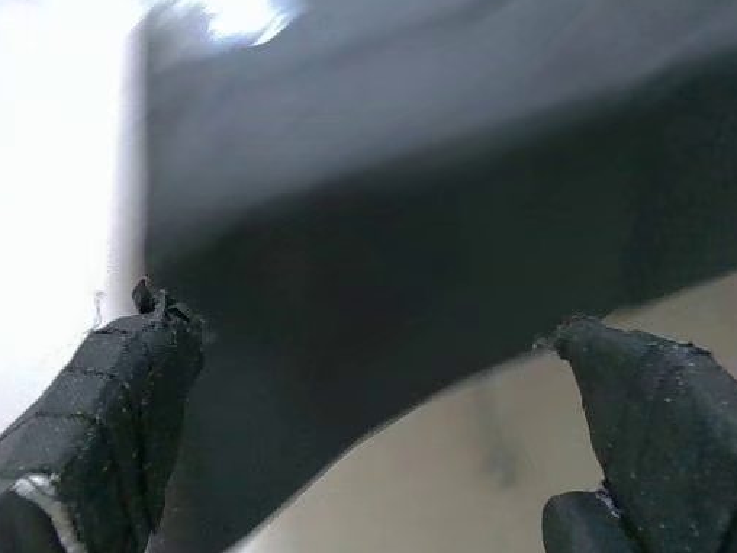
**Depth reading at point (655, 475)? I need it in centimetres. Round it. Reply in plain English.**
The range from the camera to point (655, 475) is 8 centimeters.

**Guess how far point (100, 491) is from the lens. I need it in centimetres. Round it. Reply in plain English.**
The camera is separated from point (100, 491) by 6 centimeters.

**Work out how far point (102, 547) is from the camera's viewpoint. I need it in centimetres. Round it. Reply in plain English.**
Relative to the camera, point (102, 547) sits at a depth of 7 centimeters.

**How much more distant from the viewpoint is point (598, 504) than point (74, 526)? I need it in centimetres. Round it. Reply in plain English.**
Seen from the camera, point (598, 504) lies further off than point (74, 526) by about 3 centimeters.

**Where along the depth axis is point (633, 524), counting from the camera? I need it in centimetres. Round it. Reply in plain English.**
From where the picture was taken, point (633, 524) is about 8 centimeters away.

